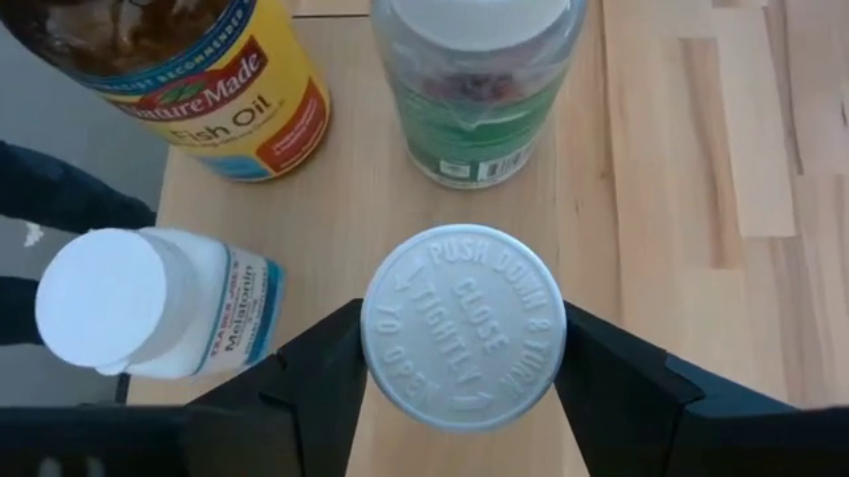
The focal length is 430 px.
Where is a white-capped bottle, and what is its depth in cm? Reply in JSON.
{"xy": [463, 325], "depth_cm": 8.5}
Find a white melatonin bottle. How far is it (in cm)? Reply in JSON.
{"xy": [146, 305], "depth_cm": 11.8}
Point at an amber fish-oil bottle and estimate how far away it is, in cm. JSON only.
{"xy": [199, 80], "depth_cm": 12.9}
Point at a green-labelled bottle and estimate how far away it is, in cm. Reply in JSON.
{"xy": [479, 80], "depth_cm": 11.5}
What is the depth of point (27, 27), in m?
0.110
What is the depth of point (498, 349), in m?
0.085
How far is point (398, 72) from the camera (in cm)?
12.4
